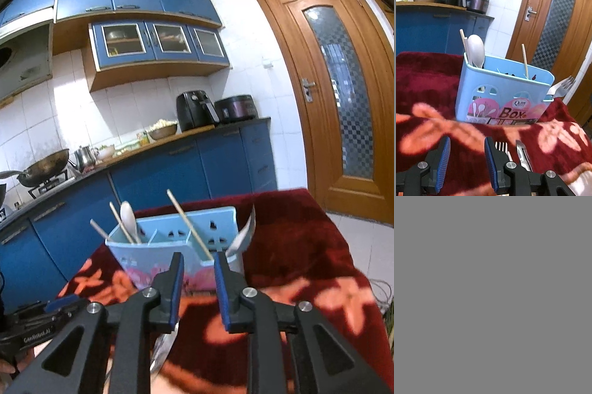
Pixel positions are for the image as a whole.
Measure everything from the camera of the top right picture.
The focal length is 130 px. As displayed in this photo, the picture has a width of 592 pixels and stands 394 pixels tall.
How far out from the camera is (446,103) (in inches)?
10.35

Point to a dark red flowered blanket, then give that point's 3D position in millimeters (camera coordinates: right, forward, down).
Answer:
(420,88), at (-160, 258, -24)

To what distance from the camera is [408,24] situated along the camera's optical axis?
453mm

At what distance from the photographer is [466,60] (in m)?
0.180

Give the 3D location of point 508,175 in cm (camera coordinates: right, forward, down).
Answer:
(1.1, 7.3, 4.8)

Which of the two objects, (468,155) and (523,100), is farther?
(523,100)

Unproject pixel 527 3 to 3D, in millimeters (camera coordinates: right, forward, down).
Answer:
(421, 1137, -1013)

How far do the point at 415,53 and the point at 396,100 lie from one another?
0.875 ft

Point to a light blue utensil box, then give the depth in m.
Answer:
[503,96], 0.206 m

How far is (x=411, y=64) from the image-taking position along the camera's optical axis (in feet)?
1.073

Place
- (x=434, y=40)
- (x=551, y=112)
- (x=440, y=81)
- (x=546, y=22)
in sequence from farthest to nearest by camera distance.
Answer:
(x=546, y=22), (x=434, y=40), (x=551, y=112), (x=440, y=81)

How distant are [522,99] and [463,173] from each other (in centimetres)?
14.7

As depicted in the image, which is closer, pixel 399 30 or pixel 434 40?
pixel 399 30

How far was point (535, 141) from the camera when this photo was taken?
239 millimetres

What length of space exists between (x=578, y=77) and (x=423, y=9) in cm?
156.0

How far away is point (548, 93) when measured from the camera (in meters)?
0.274

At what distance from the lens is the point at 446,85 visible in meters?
0.294

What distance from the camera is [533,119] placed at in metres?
0.283

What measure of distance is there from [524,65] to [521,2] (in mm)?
1350
